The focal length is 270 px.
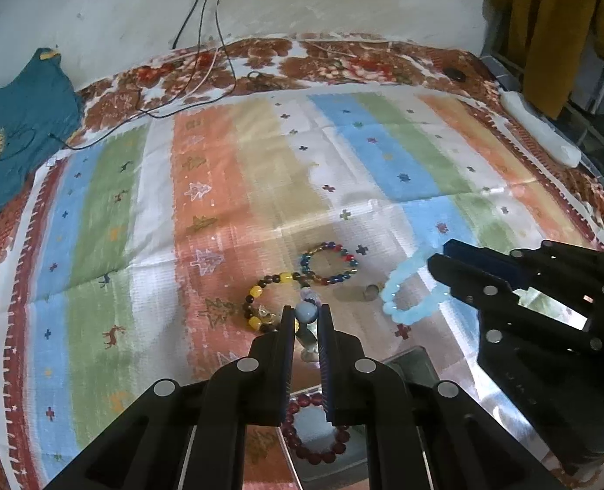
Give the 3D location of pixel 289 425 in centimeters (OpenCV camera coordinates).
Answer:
(-1.2, 17.0, 21.2)

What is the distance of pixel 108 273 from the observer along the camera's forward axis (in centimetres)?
29.0

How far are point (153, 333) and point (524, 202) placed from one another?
0.702 meters

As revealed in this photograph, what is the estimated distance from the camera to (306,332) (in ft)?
0.382

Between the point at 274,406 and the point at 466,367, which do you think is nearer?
the point at 274,406

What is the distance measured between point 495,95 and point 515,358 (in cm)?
115.2

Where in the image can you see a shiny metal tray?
(331,481)

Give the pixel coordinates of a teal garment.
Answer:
(25, 127)

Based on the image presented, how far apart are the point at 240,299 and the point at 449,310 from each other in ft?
0.830

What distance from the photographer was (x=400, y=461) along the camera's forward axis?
0.039 m

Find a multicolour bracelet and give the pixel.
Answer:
(329, 265)

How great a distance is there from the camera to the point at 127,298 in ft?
0.903

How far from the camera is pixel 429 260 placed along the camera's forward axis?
0.488ft

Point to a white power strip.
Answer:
(537, 127)

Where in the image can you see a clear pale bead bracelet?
(306, 315)

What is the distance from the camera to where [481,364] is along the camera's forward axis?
8.2 centimetres

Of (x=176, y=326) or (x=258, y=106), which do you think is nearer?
(x=176, y=326)

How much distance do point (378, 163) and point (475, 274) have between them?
366 mm

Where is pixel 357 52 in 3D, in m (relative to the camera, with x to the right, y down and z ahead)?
(0.186, -0.650, 0.723)

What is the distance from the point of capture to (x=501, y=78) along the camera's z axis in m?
0.752

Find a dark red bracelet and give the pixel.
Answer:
(316, 439)

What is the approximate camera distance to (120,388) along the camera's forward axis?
21.3cm

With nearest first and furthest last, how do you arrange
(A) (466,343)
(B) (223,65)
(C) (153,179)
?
1. (A) (466,343)
2. (C) (153,179)
3. (B) (223,65)
